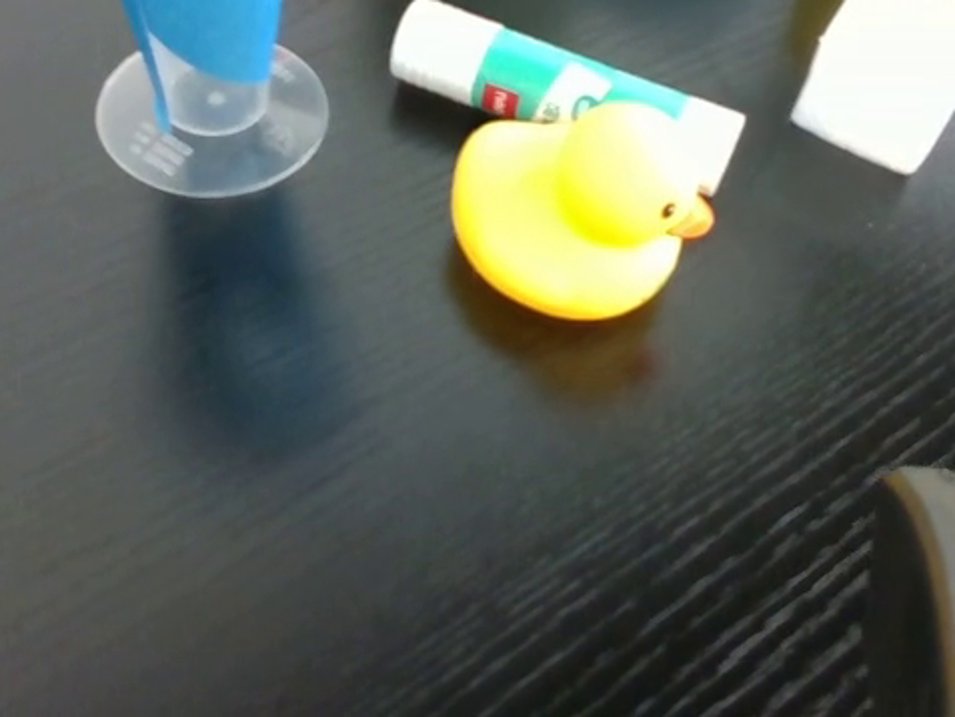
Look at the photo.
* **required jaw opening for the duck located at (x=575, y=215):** 5 centimeters
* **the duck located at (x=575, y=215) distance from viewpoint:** 25 centimeters
